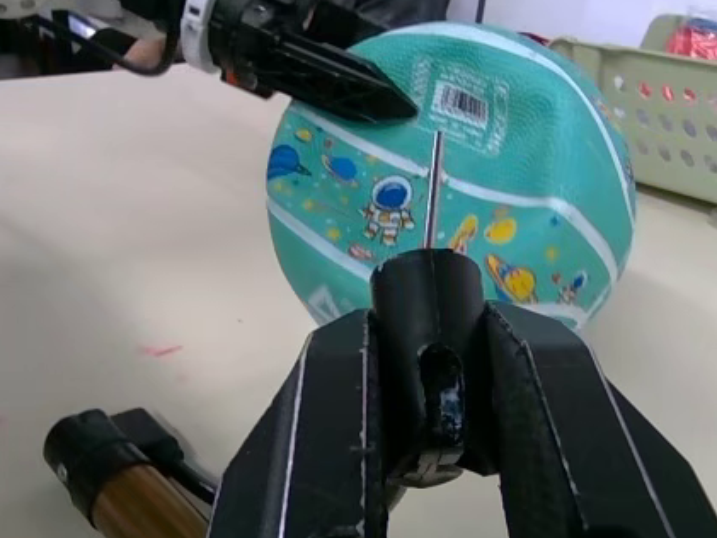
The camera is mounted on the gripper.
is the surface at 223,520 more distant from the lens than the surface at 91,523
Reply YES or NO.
NO
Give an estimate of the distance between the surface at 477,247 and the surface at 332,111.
About 9.5 cm.
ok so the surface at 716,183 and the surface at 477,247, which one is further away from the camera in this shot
The farther one is the surface at 716,183.
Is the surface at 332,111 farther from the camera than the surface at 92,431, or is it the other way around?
That would be the surface at 332,111.
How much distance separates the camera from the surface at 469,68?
That's 28.7 cm.
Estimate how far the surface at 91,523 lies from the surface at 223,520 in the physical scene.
About 21.7 cm apart.
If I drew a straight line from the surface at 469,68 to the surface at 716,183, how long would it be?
Around 32.7 cm, point to point.
